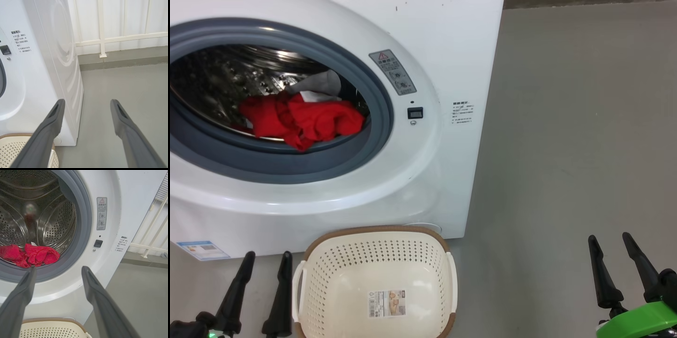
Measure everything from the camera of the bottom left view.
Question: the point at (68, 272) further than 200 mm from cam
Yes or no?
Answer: yes

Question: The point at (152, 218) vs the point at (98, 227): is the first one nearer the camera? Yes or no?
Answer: no

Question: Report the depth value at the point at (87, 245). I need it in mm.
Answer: 378

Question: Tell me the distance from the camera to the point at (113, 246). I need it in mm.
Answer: 380

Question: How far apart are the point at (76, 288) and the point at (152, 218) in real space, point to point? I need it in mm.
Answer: 1482

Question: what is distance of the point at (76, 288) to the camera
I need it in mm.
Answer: 427

